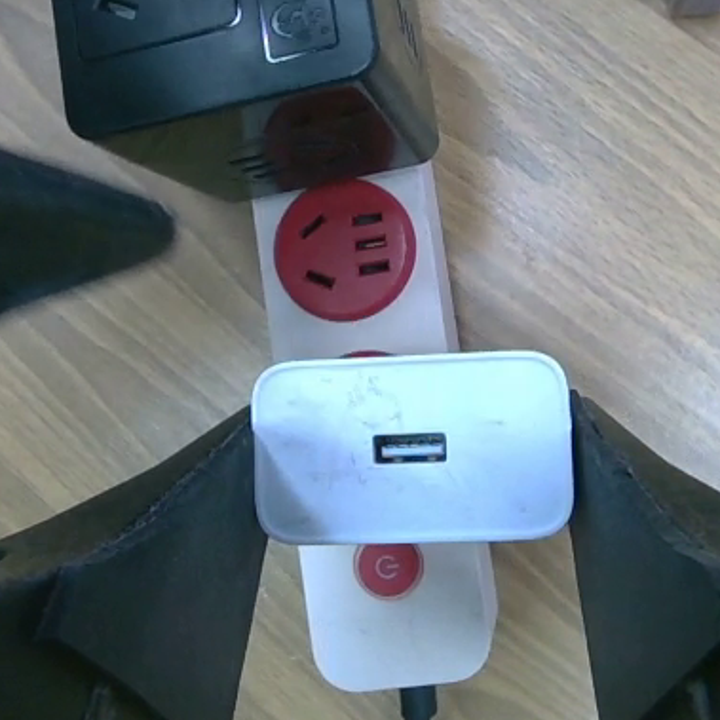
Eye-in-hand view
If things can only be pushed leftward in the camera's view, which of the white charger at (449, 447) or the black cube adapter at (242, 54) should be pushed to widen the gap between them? the black cube adapter
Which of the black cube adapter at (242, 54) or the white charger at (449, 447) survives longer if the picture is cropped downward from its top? the white charger
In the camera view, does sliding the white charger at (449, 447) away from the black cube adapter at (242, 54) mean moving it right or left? right
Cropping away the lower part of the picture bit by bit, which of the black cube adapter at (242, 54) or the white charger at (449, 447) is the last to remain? the black cube adapter
